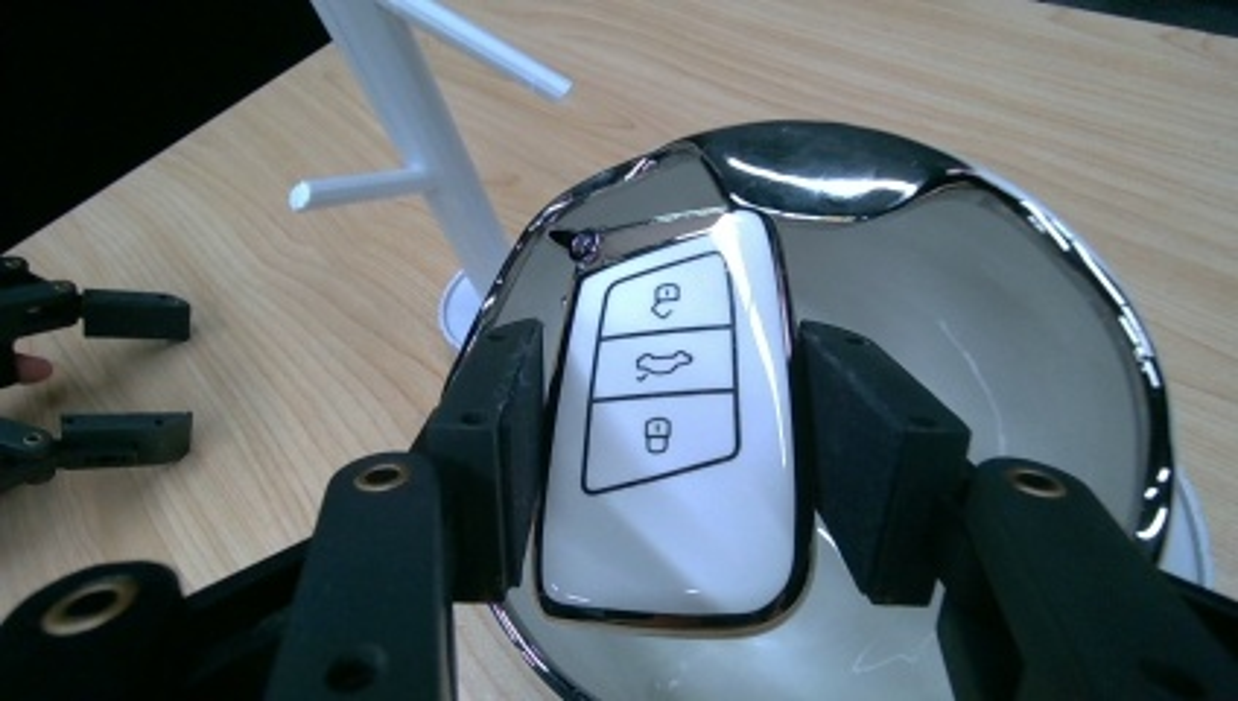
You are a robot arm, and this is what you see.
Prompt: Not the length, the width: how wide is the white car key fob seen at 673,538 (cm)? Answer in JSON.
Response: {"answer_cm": 3.7}

